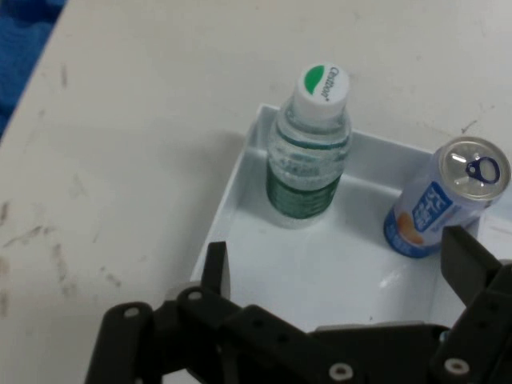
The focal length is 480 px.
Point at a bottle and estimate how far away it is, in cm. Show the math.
Pixel: (310, 136)
Opposite edges: (270, 131), (347, 152)
Span in the image = √((347 - 270)² + (152 - 131)²) = 80 px
Physical span ≈ 5.4 cm
Depth = focal length · physical span / span in the image = 480 · 5.4 / 80 = 32.4 cm
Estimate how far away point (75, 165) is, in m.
0.478
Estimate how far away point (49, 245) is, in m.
0.443
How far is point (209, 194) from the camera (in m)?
0.469
